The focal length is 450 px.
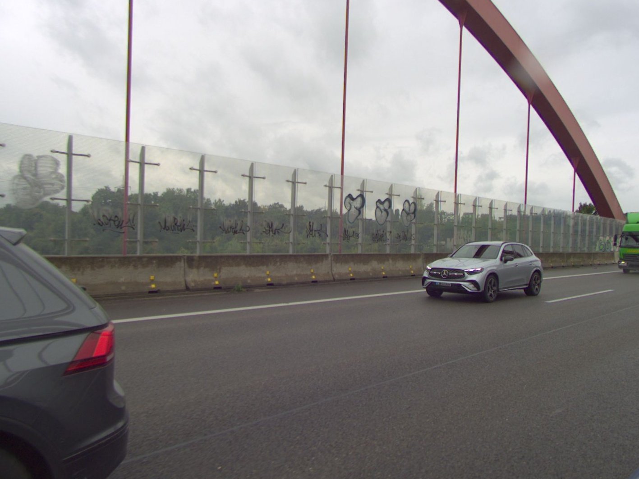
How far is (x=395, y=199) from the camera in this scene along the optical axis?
839 inches

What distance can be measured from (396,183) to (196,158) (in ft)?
33.5

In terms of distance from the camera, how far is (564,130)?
126 ft

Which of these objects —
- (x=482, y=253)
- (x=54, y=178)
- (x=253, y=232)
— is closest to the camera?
(x=54, y=178)

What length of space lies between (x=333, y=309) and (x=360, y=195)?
10021 millimetres

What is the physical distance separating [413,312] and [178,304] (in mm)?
5443

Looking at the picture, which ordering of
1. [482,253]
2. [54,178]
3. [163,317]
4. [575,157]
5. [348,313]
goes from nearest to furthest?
[163,317] < [348,313] < [54,178] < [482,253] < [575,157]

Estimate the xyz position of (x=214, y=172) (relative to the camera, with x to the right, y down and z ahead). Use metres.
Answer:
(-3.48, -2.14, 14.73)

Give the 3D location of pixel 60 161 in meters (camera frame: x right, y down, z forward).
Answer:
(-6.86, -2.00, 11.54)

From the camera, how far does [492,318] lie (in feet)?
30.0

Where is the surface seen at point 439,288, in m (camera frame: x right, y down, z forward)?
(3.39, 1.33, 12.85)

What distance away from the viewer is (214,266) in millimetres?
13545

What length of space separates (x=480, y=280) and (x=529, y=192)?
25.4 meters

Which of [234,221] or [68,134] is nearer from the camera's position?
[68,134]

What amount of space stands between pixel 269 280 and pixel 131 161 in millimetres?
5542

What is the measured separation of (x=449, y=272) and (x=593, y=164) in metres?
37.0

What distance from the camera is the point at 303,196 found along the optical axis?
1735 cm

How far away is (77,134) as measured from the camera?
11779mm

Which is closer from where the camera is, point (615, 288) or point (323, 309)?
point (323, 309)

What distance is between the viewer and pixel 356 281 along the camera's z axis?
1735 centimetres

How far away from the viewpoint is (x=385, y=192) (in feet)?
68.6

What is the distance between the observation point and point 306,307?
1057 cm

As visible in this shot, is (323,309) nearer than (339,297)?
Yes
